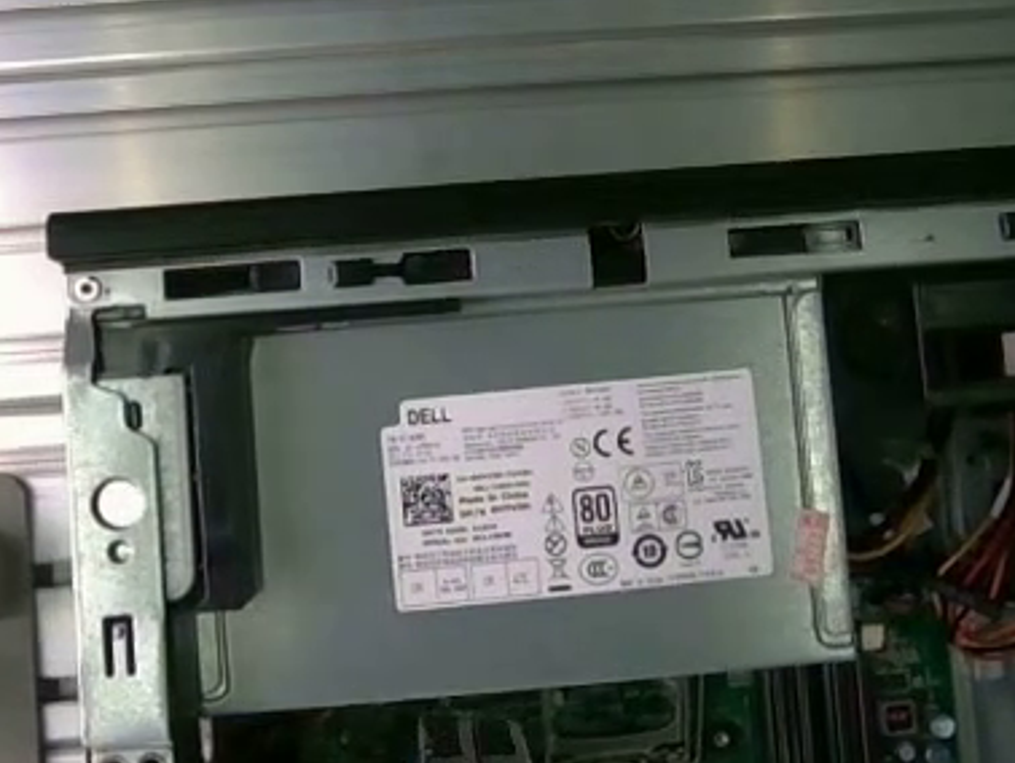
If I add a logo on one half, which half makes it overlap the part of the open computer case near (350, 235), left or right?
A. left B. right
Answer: A.
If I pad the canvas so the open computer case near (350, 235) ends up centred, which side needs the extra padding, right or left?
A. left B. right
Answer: A.
